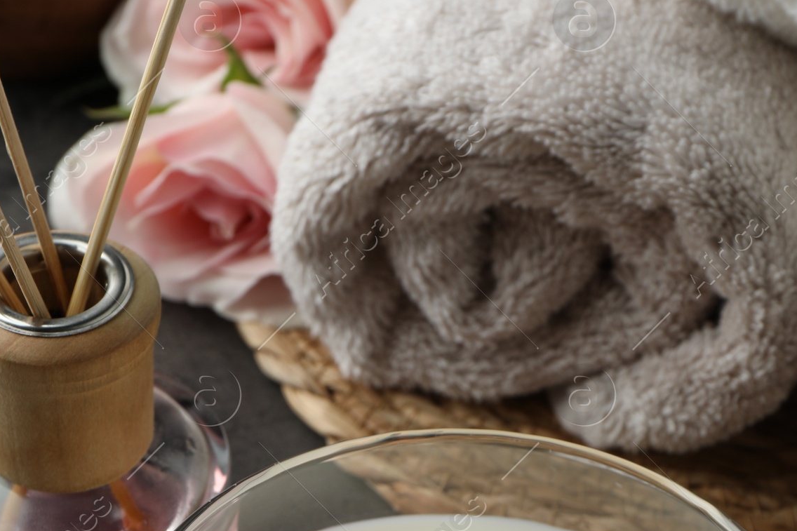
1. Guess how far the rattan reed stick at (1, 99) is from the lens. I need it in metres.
around 0.484 m
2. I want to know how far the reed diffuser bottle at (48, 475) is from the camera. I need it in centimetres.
around 50.7 cm
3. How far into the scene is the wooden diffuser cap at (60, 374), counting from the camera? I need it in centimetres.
around 48.8 cm
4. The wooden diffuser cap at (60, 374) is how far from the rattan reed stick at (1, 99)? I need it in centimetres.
around 5.5 cm
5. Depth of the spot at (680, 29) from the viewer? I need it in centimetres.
around 55.3 cm
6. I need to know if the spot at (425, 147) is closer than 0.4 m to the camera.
no
